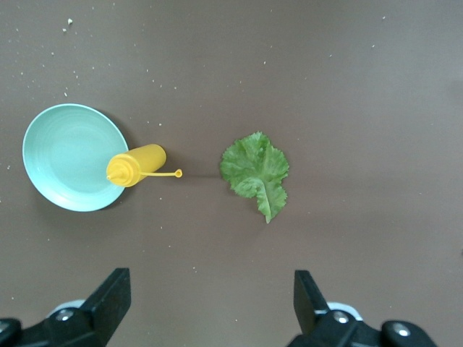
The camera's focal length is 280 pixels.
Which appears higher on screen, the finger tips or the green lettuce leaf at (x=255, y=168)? The green lettuce leaf at (x=255, y=168)
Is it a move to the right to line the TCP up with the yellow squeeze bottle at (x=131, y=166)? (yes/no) No
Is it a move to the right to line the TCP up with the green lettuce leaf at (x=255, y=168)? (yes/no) Yes
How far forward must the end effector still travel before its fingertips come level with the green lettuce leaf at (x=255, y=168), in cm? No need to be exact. Roughly 36 centimetres
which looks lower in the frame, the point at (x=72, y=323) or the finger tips The point at (x=72, y=323)
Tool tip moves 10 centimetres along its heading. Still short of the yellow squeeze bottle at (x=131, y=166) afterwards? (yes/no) Yes
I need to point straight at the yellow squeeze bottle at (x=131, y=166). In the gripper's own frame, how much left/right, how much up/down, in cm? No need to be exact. 12 centimetres to the left, then 5 centimetres up
